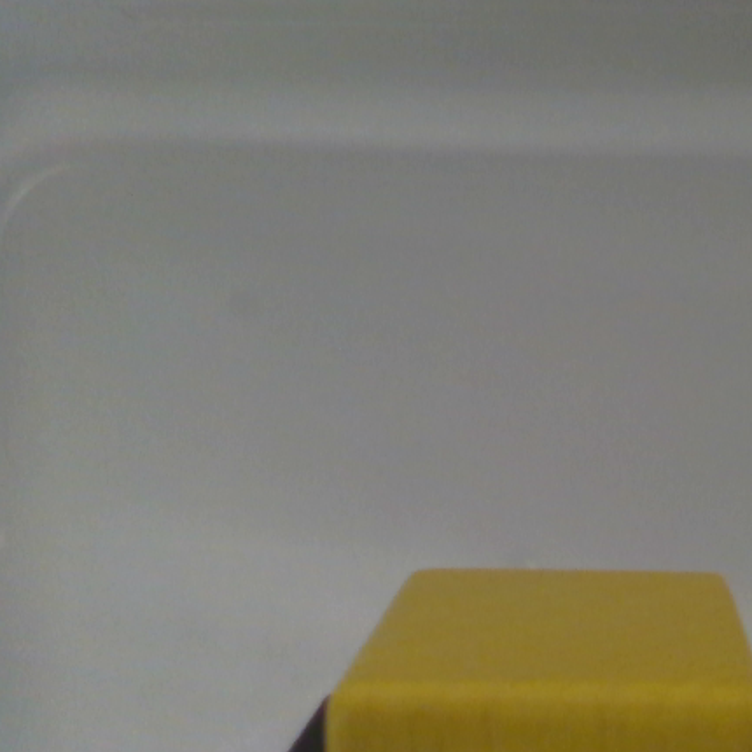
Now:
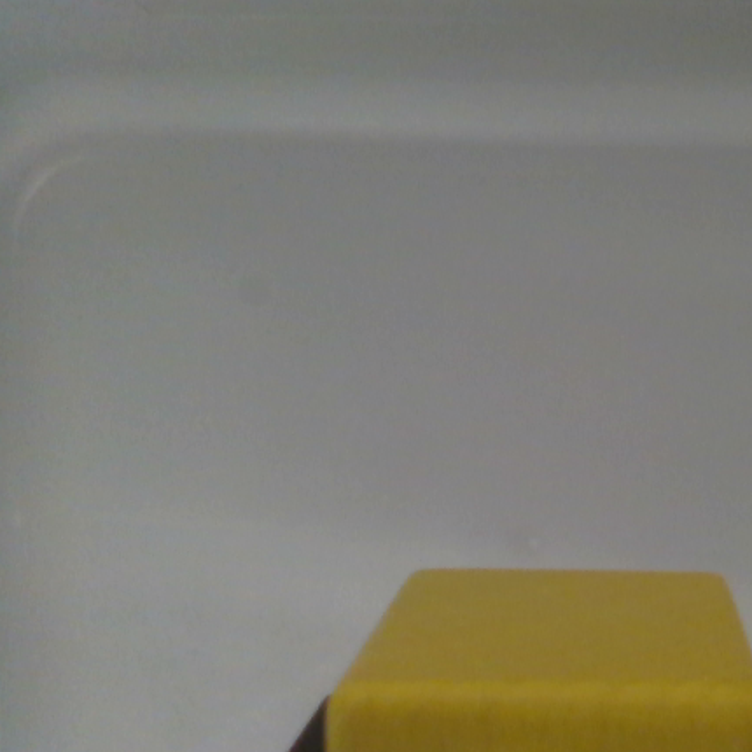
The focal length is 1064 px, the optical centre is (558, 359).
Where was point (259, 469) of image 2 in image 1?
[250, 488]
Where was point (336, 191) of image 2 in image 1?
[330, 201]
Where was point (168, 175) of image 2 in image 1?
[156, 185]
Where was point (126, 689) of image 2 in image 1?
[113, 714]
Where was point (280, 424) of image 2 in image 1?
[272, 441]
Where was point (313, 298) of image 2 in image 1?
[306, 311]
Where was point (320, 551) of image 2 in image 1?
[313, 573]
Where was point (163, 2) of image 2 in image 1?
[151, 6]
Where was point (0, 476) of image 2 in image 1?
out of view
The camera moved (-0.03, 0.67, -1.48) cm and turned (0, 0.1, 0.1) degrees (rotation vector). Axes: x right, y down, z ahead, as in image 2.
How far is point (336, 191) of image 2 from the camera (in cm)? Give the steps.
In image 1: (330, 201)
Lens distortion: small
With the camera's turn undone = (330, 201) rotated by (0, -0.1, -0.1) degrees = (328, 201)
Shift in y = 201 - 191 = 10 px
Pixels from centre = 201 - 359 = -158 px
Depth = (focal length * move down - pixels from centre * move ahead) / shift = (1064 * 0.67 - (-158) * (-1.48)) / 10 = (712.88 - 233.84) / 10 = 479.04 / 10 = 47.9 cm
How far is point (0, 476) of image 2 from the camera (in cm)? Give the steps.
In image 1: out of view, so can't triangulate
Depth: about 49.7 cm
